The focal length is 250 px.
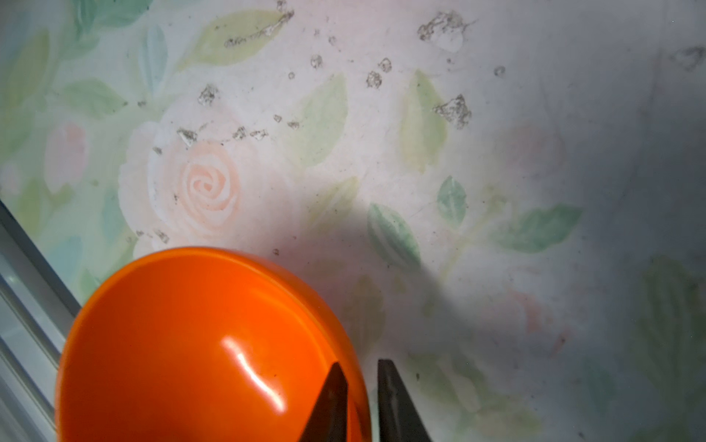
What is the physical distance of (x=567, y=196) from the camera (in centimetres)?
10.9

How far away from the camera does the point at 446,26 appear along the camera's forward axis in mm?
115

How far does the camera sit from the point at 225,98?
134mm

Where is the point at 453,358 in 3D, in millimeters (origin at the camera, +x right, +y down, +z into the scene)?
(48, 59, 119)

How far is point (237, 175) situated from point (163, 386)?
0.098 meters

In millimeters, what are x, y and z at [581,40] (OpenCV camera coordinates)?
(99, -75, 107)

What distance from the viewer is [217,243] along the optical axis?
0.138 meters

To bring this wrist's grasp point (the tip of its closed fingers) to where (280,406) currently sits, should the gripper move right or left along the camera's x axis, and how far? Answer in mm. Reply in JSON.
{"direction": "left", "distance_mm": 40}

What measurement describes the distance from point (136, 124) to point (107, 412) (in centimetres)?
13.5

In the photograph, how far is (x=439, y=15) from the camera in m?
0.116

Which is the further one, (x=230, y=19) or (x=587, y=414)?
(x=230, y=19)

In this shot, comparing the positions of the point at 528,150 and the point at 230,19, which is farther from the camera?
the point at 230,19

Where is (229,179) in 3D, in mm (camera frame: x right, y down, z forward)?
(-67, -24, 135)

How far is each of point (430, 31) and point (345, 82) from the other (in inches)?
1.77

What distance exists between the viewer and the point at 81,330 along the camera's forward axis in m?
0.090

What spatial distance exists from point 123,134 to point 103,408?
0.433 feet

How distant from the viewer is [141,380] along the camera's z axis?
0.107m

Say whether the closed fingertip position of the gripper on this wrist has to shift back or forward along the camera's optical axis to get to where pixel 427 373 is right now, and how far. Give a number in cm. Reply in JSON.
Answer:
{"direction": "forward", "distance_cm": 2.6}

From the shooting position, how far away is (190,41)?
0.449 feet

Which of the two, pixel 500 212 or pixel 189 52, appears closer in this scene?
pixel 500 212

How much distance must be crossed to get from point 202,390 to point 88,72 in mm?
184

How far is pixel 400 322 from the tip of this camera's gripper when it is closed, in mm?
34

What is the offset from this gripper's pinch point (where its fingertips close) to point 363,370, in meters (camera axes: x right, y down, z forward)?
(0.000, 0.017, 0.031)

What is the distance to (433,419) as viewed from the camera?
0.121 meters

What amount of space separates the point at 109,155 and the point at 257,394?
0.508ft
